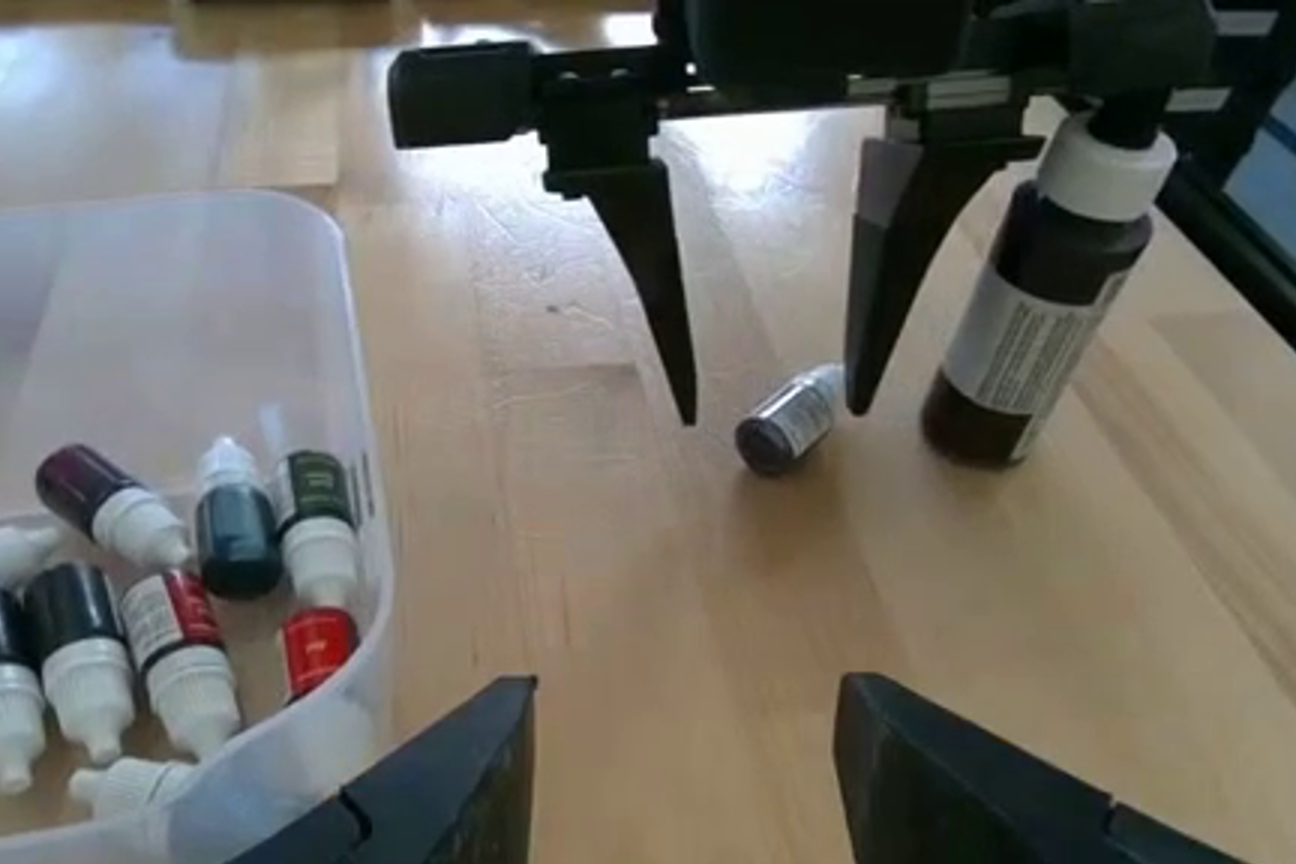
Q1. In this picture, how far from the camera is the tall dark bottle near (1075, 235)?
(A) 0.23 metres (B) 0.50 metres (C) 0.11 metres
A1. A

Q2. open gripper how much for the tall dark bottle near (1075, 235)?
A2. 0.03 metres.

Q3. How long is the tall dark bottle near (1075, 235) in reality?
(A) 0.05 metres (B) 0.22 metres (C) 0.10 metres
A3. C

